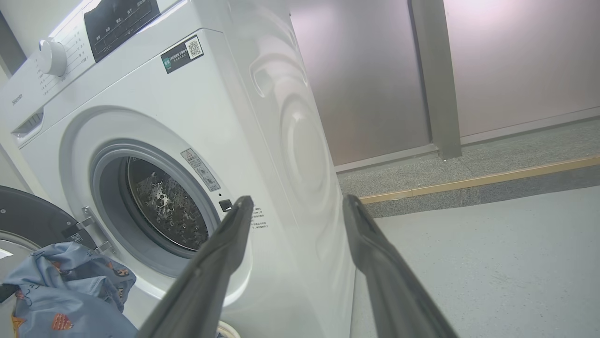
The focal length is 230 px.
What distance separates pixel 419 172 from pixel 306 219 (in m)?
0.801

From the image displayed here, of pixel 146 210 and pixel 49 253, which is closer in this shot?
pixel 49 253

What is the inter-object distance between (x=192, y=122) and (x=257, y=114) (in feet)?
0.315

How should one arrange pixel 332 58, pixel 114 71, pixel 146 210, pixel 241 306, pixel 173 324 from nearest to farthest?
pixel 173 324 → pixel 114 71 → pixel 241 306 → pixel 146 210 → pixel 332 58

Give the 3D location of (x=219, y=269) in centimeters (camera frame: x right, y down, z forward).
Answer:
(-2.6, 3.4, 7.6)

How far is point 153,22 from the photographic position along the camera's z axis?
30.1cm

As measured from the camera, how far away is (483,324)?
1.663ft

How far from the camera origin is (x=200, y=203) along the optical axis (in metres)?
0.421

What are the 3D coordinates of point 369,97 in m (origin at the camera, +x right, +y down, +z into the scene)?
(0.378, -0.364, 1.208)

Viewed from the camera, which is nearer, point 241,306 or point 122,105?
point 122,105

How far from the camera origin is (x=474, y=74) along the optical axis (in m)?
1.004

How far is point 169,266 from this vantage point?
0.564m

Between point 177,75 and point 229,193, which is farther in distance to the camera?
point 229,193

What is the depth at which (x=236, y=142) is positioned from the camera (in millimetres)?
334

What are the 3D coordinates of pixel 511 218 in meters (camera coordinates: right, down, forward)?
(0.736, 0.174, 0.763)

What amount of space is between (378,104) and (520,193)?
0.704m

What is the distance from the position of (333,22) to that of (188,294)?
4.316 ft

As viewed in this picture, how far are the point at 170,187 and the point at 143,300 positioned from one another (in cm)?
33.0

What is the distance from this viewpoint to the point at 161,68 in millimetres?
320

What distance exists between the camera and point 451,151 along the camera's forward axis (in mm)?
1054

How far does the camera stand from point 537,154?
2.772 ft

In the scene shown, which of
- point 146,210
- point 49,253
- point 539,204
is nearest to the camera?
point 49,253

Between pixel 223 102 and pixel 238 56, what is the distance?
8.2 cm
